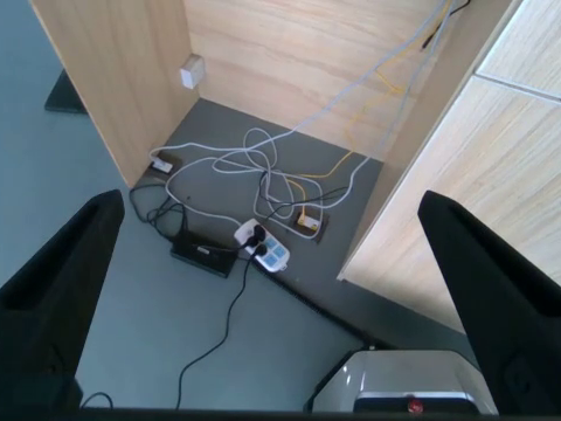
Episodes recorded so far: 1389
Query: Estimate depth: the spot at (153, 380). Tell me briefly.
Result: Looks like 0.95 m.
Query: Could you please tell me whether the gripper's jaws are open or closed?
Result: Wide open
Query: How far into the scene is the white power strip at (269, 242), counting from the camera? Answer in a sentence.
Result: The camera is 1.12 m from the white power strip at (269, 242).
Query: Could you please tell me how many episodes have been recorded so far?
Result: So far, 1389 episodes have been recorded.
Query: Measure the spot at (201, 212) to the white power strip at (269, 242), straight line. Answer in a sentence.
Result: The distance is about 0.23 m.
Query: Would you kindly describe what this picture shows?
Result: A gripper's black jaws frame a grey floor where white, yellow and black cables lie tangled around a white power strip between light wood panels.
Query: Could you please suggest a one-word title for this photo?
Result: Cables
